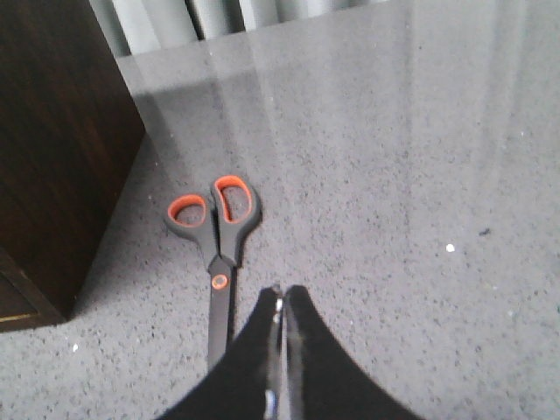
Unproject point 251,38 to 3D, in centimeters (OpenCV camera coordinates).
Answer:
(-4.9, -24.8, 65.8)

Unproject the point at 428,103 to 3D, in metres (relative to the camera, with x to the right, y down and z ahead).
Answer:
(0.144, -0.097, 0.428)

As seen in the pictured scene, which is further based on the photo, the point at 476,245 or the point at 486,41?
the point at 486,41

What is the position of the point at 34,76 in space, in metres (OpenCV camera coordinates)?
(-0.170, -0.085, 0.295)

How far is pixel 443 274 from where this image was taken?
0.894 feet

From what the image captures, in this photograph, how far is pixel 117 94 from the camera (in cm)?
43.0

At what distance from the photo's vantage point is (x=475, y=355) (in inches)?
9.04

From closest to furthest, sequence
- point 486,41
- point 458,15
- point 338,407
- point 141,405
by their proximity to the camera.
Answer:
point 338,407 < point 141,405 < point 486,41 < point 458,15

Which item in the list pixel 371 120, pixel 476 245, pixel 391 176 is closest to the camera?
pixel 476 245

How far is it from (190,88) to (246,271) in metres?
0.335

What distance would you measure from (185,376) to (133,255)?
0.393 ft

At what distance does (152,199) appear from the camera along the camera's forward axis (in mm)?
388

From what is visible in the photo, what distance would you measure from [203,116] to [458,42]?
0.318m

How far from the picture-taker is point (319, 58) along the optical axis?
22.09 inches

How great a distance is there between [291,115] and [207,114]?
0.342ft

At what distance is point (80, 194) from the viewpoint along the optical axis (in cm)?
33.6

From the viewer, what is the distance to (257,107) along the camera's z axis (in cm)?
48.7

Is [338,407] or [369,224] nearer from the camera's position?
[338,407]

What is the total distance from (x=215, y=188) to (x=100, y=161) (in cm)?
10.4

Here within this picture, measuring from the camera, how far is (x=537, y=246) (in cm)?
27.6

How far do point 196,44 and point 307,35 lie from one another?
0.595 ft

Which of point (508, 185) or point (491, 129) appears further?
point (491, 129)

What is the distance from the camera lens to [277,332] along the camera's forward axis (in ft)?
0.286
